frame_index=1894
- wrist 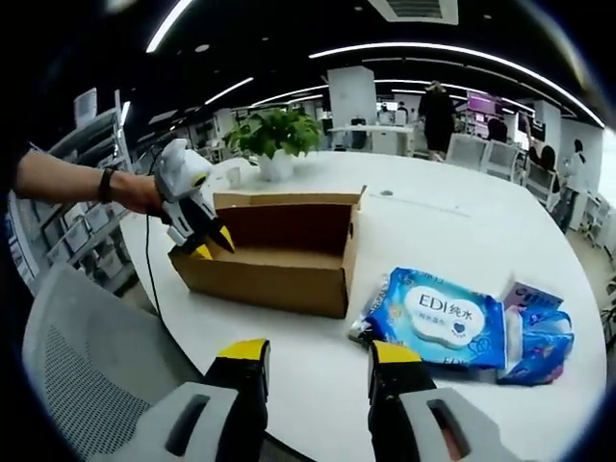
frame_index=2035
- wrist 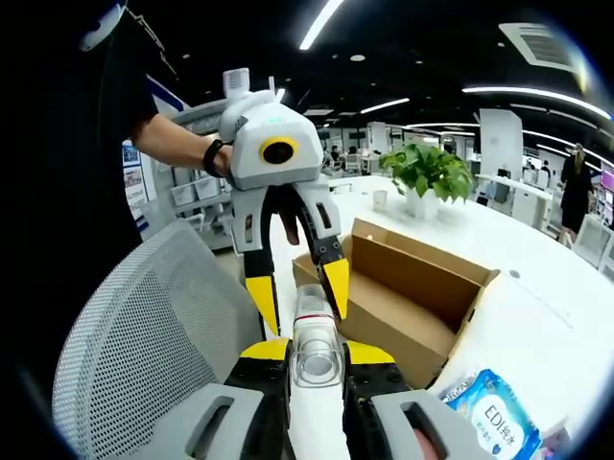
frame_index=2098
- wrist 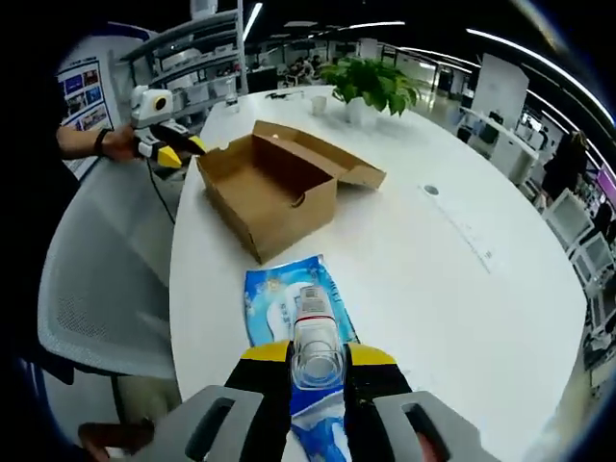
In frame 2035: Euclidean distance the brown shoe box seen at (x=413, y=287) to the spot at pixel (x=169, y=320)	38.6 cm
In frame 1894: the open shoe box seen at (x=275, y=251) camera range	38.6 cm
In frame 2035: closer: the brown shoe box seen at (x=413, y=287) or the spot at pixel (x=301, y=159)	The spot at pixel (x=301, y=159)
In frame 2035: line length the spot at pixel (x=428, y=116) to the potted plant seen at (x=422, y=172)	584.6 cm
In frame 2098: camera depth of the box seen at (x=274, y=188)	41.9 cm
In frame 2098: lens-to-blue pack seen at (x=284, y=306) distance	23.1 cm
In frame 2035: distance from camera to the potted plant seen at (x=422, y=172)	60.1 cm
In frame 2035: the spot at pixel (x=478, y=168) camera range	363.5 cm
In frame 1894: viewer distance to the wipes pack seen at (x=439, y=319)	18.9 cm
